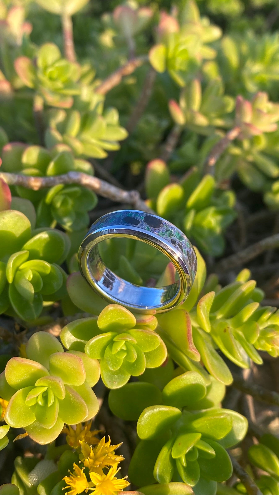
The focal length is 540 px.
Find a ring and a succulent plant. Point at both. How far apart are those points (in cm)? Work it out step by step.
Ring: at (150, 236), depth ≈ 10.2 cm
Succulent plant: at (117, 343), depth ≈ 10.1 cm
Offset in the image plane ≈ 2.1 cm
Depth offset = 10.2 − 10.1 = 0.1 cm
Distance = √(offset in the image plane² + depth offset²) = √(2.1² + 0.1²) = 2.1 cm
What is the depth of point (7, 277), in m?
0.10
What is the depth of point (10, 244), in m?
0.11
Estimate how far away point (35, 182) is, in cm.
11.9
